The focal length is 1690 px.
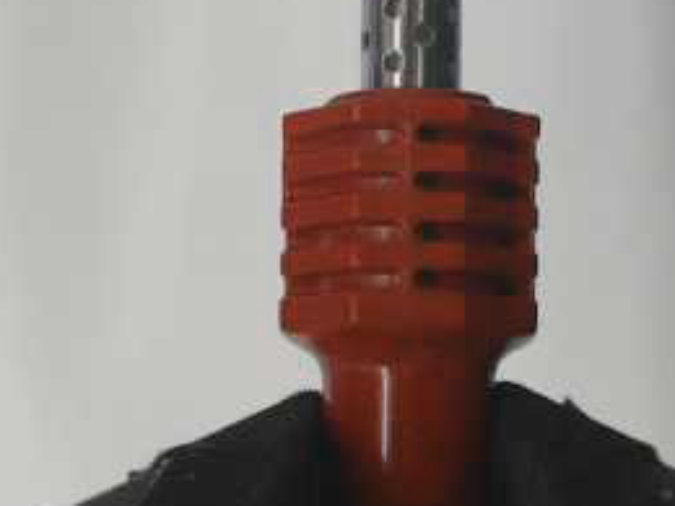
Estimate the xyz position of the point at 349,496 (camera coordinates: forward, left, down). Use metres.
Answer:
(0.154, -0.001, 0.022)

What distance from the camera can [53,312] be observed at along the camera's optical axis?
0.25 meters

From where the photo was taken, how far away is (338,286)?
15.4 cm

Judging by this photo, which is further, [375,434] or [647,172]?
[647,172]

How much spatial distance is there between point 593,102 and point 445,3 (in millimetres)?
94

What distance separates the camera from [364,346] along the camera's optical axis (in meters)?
0.15

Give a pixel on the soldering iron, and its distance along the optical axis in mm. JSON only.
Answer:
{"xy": [406, 364], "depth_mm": 153}

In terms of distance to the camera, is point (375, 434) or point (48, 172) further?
point (48, 172)

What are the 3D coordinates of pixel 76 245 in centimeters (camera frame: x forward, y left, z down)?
(24.9, 3.8, -0.1)

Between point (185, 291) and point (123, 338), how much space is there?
12mm

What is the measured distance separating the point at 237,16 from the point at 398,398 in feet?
0.34

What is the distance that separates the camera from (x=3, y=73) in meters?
0.24

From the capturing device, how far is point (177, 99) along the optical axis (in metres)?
0.24

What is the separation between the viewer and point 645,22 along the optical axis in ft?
0.81

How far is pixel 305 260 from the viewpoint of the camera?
0.16m

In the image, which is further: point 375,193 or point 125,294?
point 125,294

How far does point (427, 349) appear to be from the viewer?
0.503 feet
